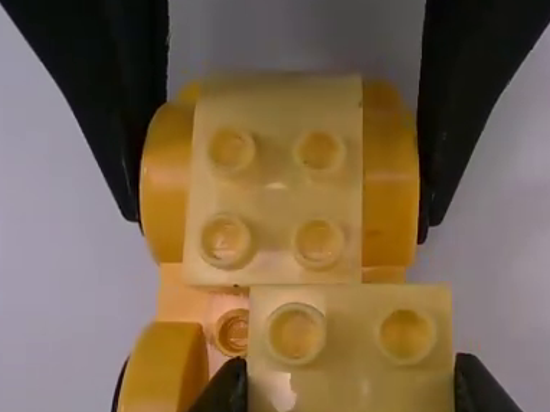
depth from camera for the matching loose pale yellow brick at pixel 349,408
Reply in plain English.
The matching loose pale yellow brick at pixel 349,408 has a depth from the camera of 3.2in.
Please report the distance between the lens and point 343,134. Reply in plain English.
From where the picture was taken, point 343,134 is about 3.9in away.
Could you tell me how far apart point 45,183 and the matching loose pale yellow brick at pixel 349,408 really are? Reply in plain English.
Going straight from point 45,183 to the matching loose pale yellow brick at pixel 349,408 covers 4.0in.
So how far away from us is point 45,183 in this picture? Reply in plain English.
In this image, the depth of point 45,183 is roughly 5.9in.
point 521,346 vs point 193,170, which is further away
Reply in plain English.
Measured from the camera, the farther of point 521,346 and point 193,170 is point 521,346.
